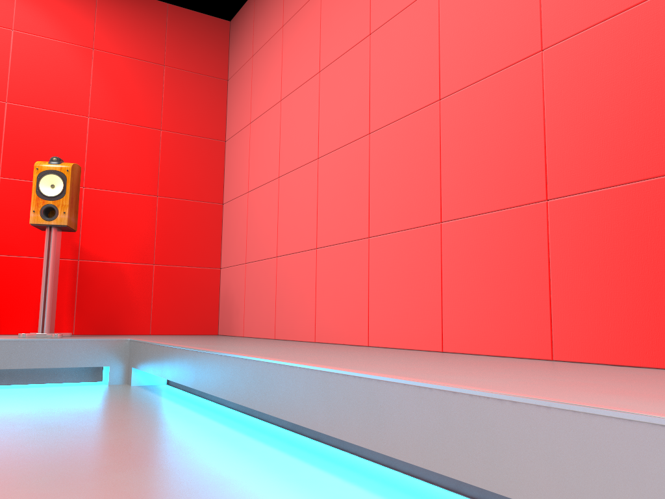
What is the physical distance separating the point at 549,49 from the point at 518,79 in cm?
14

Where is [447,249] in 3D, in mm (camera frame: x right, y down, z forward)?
(442, 1, 2206)

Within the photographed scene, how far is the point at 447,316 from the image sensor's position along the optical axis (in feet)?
7.15

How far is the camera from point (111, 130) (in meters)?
4.07

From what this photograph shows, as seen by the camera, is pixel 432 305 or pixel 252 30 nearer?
pixel 432 305

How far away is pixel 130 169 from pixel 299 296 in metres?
1.74

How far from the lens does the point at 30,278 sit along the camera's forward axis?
147 inches

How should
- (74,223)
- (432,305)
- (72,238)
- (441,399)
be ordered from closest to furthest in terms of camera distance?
(441,399)
(432,305)
(74,223)
(72,238)

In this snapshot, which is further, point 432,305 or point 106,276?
point 106,276

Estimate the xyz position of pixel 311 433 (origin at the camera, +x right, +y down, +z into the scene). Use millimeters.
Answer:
(-66, 575, 1797)

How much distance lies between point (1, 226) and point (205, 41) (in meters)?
2.03

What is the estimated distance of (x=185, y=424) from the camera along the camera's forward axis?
78.5 inches

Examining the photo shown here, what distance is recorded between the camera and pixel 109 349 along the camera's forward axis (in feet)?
10.4

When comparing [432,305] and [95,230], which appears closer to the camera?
[432,305]

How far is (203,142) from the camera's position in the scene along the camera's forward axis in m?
4.42

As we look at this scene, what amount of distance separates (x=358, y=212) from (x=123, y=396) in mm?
1411

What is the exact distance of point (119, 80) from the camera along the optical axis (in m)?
4.14

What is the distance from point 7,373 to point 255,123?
216 cm

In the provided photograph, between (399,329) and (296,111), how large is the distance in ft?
5.34

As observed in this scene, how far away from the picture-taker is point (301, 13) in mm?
3490

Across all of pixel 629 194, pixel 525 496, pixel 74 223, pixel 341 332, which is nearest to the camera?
pixel 525 496

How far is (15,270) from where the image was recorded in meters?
3.68

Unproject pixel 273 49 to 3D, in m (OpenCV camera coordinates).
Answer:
(-0.39, -1.32, 3.82)
